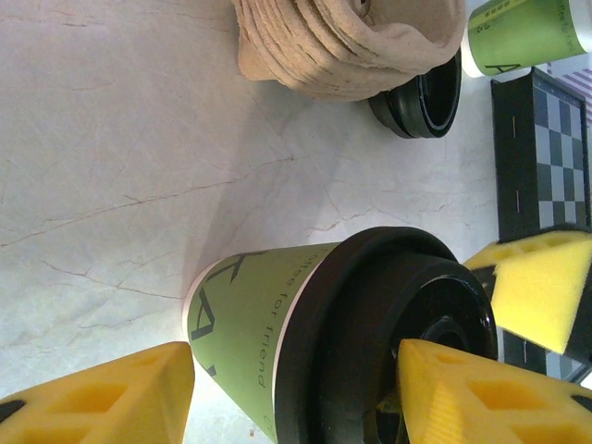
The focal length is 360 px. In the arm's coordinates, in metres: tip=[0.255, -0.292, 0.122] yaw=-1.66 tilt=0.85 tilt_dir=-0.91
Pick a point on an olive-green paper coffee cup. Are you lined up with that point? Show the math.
Olive-green paper coffee cup: pixel (511, 34)
Where the gripper would land if it went straight down: (293, 360)
Error right in the picture ≈ 0.282 m
Error up in the picture ≈ 0.218 m
Picture right, in the arm's axes = (cos(yaw), sin(yaw)) = (cos(-1.66), sin(-1.66)) = (-0.089, -0.996)
Picture up, in the arm's axes = (-sin(yaw), cos(yaw)) = (0.996, -0.089)
Move = error right × picture right + error up × picture up = 0.282 × (-0.089, -0.996) + 0.218 × (0.996, -0.089) = (0.192, -0.300) m
Goal = tip + move = (0.255, -0.292) + (0.192, -0.300) = (0.447, -0.592) m
Distance to move = √(0.192² + (-0.300)²) = 0.356 m
Lined up (within 0.02 m)? 0.356 ≥ 0.02, so no
